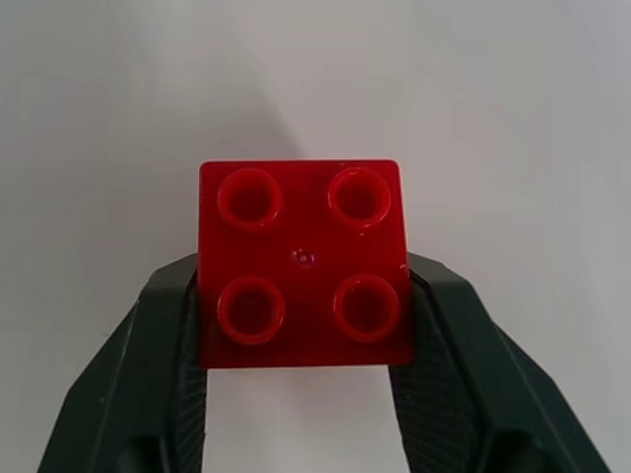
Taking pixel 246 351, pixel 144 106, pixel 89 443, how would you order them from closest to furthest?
pixel 89 443 < pixel 246 351 < pixel 144 106

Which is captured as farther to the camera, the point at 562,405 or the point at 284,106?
the point at 284,106

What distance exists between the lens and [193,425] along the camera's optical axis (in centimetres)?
6.9

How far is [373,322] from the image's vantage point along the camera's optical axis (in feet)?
0.26

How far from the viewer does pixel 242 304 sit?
0.253 ft

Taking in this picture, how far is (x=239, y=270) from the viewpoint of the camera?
3.11 inches

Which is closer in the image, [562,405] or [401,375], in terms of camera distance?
[562,405]

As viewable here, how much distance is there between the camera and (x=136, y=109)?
121mm

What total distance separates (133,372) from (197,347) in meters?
0.01

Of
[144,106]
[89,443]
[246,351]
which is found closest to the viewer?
[89,443]

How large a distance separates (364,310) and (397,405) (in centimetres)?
2.1

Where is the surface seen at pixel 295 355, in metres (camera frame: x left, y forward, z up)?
(0.003, 0.078, -0.018)

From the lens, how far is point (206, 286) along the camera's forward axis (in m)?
0.08

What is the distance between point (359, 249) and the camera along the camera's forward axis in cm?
8.1

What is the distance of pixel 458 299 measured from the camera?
2.95 inches

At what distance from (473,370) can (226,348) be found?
0.03 meters

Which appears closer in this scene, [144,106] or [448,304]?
[448,304]

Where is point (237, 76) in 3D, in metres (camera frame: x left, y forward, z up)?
(0.019, 0.128, 0.040)

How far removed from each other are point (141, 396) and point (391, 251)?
0.04 m

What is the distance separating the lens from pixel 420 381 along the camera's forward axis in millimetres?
77

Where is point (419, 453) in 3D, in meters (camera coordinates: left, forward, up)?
(-0.015, 0.079, -0.032)

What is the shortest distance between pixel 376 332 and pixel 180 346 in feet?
0.09
